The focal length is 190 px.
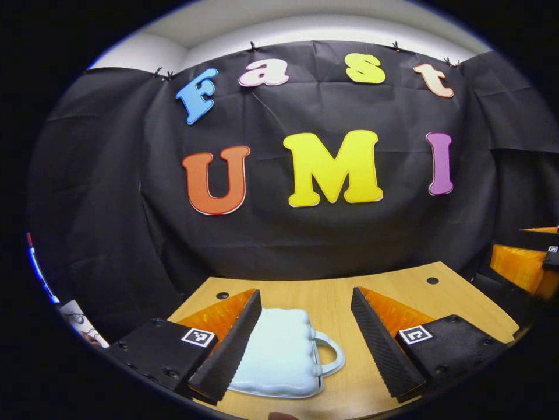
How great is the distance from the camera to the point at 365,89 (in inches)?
21.52

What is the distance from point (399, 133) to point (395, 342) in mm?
736

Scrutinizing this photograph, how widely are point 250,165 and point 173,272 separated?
0.706m

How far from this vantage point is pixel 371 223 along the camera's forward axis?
0.603 m

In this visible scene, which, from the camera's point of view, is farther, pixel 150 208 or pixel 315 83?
pixel 150 208

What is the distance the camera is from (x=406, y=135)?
531mm

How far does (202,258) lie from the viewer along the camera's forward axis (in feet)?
2.535

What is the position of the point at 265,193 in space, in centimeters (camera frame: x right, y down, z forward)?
(-5.3, -6.8, 67.4)

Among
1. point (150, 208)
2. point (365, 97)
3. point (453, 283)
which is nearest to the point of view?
point (453, 283)

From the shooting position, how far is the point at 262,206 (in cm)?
68.2

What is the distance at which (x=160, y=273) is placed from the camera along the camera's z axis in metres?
0.752

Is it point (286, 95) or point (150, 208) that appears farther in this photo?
point (150, 208)

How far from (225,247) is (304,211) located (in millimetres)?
368

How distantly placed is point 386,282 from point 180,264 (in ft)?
3.016

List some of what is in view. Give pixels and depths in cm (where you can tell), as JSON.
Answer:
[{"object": "white loop handle", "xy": [339, 357]}, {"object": "pale wooden table", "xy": [339, 298], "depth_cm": 53.6}]

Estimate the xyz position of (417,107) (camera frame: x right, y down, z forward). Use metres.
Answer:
(0.543, -0.497, 0.501)

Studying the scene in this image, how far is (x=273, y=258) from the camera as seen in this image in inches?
27.89

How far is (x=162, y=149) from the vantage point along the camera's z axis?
74.5cm
